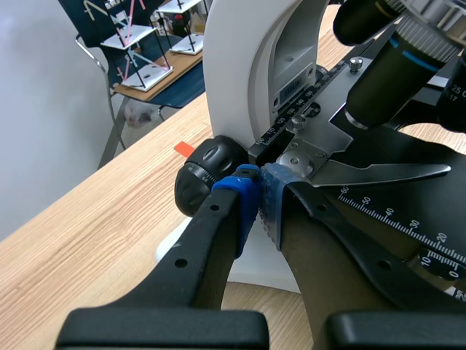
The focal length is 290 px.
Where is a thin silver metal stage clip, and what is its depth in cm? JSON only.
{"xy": [364, 174], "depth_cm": 13.0}
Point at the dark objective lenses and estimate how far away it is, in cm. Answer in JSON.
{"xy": [378, 87], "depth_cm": 11.2}
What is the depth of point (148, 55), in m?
1.247
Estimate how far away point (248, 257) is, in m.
0.261
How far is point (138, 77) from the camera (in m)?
1.151
